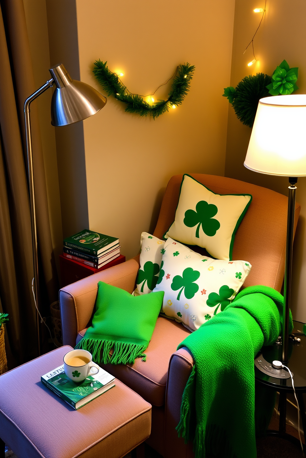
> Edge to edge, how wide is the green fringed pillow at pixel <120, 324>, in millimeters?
303 millimeters
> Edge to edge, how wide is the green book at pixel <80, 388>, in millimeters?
188 millimeters
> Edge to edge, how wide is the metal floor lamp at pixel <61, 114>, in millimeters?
322 millimeters
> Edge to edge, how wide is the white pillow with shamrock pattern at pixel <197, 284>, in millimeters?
402 millimeters
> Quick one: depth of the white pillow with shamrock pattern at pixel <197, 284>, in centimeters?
277.5 centimeters
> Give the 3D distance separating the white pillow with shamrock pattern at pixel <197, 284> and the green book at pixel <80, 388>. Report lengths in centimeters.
75.6 centimeters
